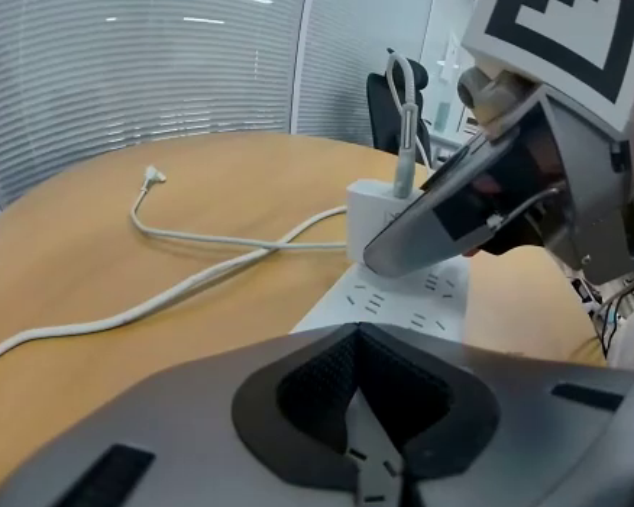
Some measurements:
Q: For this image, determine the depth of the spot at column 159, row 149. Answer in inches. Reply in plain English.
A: Looking through the camera, the spot at column 159, row 149 is about 18.3 inches away.
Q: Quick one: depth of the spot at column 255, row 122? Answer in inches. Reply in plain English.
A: Looking through the camera, the spot at column 255, row 122 is about 28.8 inches away.
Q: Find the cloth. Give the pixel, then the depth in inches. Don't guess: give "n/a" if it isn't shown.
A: n/a
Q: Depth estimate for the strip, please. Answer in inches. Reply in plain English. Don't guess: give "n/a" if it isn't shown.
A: From the viewpoint of this photo, the strip is 5.5 inches away.
